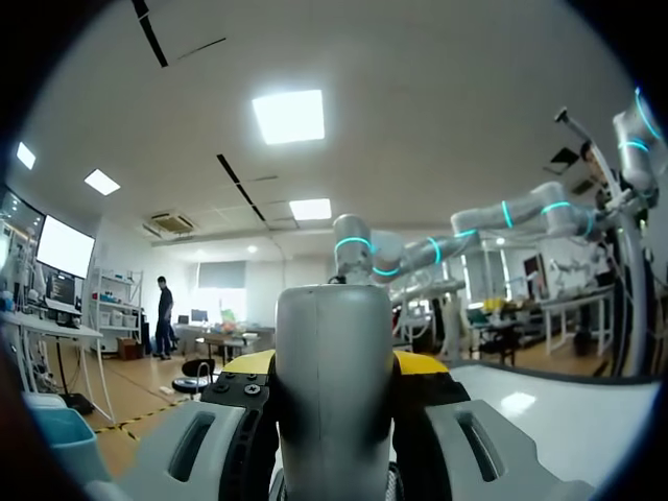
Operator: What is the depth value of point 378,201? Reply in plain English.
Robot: 10.9 feet or so.
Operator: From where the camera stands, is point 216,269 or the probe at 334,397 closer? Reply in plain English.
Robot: Going with the probe at 334,397.
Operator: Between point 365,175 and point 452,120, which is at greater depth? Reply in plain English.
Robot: Point 365,175 is more distant.
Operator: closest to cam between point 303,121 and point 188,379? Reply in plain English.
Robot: Point 188,379 is closer.
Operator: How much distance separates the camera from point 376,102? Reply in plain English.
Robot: About 5.2 feet from the camera.
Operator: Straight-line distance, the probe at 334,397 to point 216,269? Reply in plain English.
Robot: About 17.7 feet.
